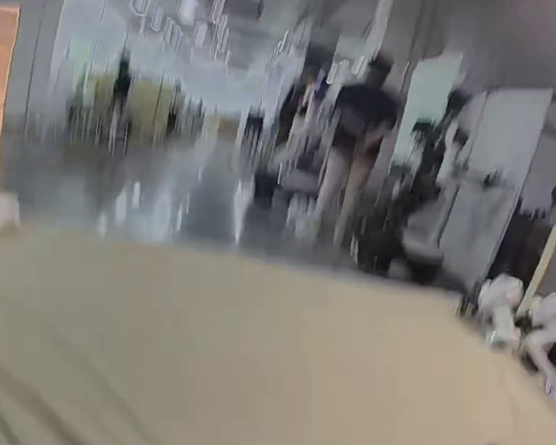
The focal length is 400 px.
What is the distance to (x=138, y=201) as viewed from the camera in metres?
3.32

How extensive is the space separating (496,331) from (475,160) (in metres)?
2.82

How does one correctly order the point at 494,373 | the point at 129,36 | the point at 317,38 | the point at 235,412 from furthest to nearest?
1. the point at 317,38
2. the point at 129,36
3. the point at 494,373
4. the point at 235,412

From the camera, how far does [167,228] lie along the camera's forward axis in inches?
109.97

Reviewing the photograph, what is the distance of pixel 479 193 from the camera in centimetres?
321.1

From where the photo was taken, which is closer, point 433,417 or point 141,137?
point 433,417

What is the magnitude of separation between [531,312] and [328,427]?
997 millimetres

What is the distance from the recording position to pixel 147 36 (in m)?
6.57

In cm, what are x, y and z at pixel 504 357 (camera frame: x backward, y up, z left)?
(-91.0, -32.4, -61.2)

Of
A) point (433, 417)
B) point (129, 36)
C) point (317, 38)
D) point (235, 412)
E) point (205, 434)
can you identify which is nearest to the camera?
point (205, 434)

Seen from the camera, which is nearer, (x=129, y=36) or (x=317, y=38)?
(x=129, y=36)

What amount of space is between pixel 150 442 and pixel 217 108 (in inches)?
293.35

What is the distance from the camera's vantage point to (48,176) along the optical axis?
351.0 centimetres

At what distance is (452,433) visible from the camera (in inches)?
21.41

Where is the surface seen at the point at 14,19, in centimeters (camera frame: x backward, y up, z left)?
(-542.0, 381.7, 433.4)

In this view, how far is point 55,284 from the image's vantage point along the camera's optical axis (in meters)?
0.67

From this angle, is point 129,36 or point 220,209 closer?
point 220,209

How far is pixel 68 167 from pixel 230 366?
4.22 m

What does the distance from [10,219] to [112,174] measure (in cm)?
346.5

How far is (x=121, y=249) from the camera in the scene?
91.0cm

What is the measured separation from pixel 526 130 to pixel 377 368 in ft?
9.27

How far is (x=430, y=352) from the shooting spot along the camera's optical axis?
0.81m

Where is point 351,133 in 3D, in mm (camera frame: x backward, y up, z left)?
(-3124, 718, -586)
